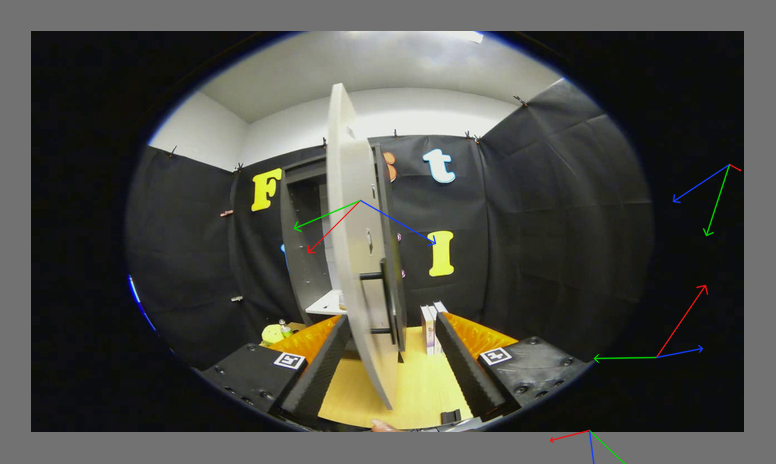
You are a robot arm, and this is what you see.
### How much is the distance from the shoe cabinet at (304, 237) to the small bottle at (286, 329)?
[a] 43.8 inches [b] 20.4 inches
[b]

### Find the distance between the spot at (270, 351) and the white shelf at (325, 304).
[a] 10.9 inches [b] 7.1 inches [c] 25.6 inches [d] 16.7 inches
[c]

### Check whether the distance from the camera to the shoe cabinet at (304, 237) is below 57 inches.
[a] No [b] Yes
[b]

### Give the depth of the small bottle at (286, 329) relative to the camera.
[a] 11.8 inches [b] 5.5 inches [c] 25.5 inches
[c]

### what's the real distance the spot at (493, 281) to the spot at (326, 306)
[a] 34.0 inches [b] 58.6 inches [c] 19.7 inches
[a]

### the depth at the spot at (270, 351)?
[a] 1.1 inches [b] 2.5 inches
[b]

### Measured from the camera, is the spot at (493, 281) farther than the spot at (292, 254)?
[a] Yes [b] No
[a]

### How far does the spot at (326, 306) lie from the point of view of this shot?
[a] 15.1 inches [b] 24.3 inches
[b]

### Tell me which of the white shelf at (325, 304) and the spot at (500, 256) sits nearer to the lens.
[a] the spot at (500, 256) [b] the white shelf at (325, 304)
[b]

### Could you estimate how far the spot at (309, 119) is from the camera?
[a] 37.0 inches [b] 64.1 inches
[a]

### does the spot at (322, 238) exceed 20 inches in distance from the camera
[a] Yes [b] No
[a]

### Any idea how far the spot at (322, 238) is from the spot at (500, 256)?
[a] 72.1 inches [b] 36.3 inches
[b]

